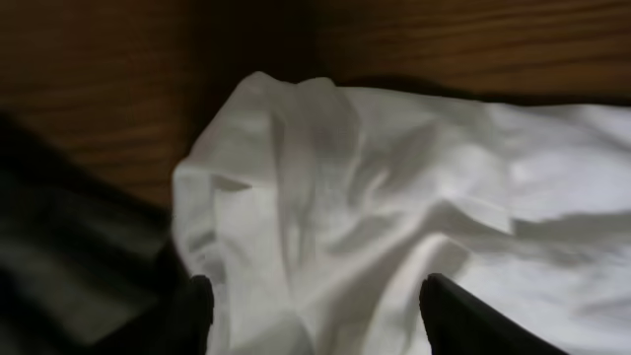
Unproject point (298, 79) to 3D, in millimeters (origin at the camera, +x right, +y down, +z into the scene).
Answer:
(-10, -49, 160)

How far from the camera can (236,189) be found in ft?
0.50

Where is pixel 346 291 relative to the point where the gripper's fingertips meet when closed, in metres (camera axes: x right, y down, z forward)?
(0.017, 0.029, 0.081)

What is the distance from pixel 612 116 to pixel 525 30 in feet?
0.24

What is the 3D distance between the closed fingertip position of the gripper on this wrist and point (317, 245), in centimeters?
7.3

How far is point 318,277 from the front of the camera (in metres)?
0.17

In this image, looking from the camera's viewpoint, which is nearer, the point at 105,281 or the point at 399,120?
the point at 105,281

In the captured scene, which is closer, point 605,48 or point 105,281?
point 105,281

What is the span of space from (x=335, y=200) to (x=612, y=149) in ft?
0.54

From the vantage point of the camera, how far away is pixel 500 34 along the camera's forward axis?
16.5 centimetres

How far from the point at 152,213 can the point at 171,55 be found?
0.08 meters

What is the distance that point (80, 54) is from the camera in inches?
5.85

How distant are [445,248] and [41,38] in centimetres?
22.5

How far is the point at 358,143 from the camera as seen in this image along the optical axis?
16.5 centimetres

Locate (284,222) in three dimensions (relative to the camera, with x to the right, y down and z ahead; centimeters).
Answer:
(-1.7, 2.2, 16.0)

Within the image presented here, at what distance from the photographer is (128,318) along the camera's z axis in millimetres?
138

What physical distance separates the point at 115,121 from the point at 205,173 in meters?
0.05

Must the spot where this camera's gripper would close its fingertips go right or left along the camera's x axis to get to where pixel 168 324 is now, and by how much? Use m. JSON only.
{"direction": "left", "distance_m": 0.030}

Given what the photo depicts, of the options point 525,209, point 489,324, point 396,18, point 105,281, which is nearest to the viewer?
point 489,324

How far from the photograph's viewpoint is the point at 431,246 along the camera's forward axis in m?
0.17

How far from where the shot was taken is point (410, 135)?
166 millimetres

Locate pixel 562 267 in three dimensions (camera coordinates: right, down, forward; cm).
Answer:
(14.9, 5.5, 19.3)

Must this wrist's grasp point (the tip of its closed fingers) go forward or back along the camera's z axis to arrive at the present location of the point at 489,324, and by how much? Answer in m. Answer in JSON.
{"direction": "back", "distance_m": 0.032}

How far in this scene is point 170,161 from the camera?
16.2cm

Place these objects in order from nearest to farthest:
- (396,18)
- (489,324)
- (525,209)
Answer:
(489,324)
(396,18)
(525,209)

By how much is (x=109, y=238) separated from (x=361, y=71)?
14.5cm

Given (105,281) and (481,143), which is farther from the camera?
(481,143)
